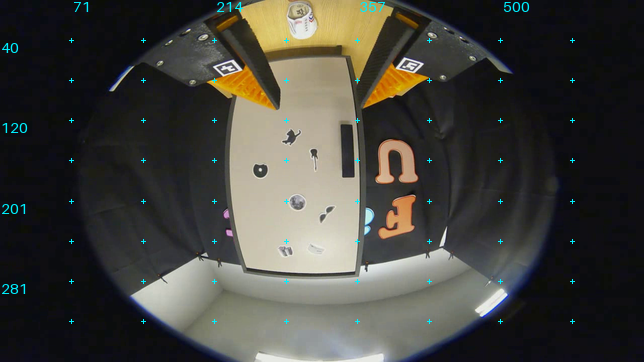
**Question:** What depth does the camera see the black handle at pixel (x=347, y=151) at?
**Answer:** 35.4 centimetres.

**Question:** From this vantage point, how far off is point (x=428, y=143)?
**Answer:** 84.6 centimetres.

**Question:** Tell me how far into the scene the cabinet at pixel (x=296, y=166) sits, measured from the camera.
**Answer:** 38.2 centimetres.

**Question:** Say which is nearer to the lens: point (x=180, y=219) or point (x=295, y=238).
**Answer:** Point (x=295, y=238).

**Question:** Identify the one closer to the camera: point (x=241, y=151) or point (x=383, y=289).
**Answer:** Point (x=241, y=151).

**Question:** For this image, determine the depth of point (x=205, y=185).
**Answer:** 87.8 centimetres.

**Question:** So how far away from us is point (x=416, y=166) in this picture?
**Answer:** 86.2 centimetres.

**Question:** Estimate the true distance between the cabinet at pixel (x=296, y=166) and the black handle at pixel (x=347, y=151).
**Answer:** 12.3 centimetres.

